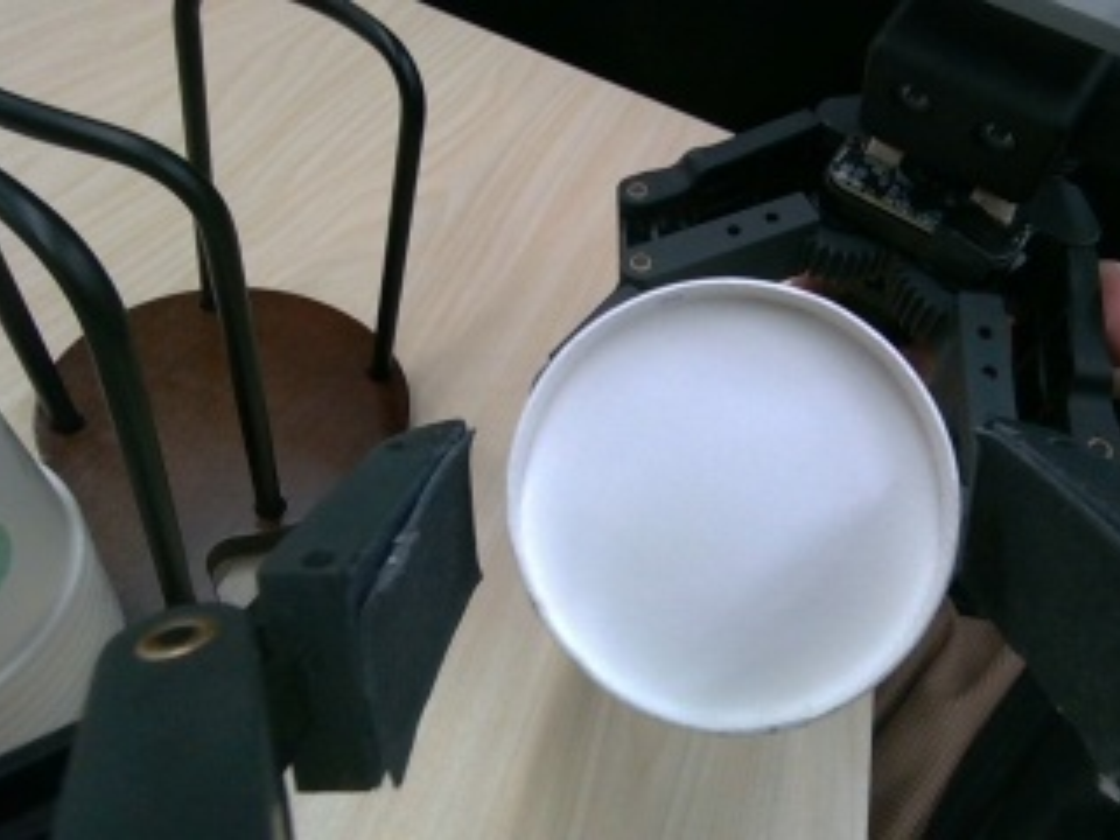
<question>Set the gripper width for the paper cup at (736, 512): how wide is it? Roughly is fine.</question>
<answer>5 centimetres.</answer>
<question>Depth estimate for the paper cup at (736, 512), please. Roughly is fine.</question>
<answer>9 centimetres.</answer>
